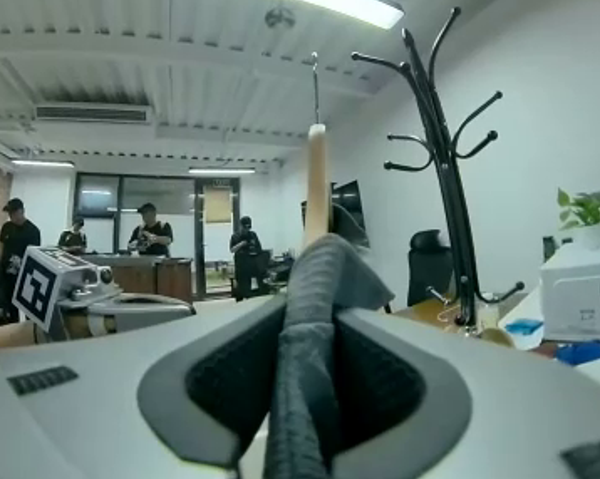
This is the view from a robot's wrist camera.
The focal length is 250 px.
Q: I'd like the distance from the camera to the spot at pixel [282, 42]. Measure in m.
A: It's about 1.74 meters away.
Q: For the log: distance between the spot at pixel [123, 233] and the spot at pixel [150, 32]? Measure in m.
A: Approximately 3.86 meters.
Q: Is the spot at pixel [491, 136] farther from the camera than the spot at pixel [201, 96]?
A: no
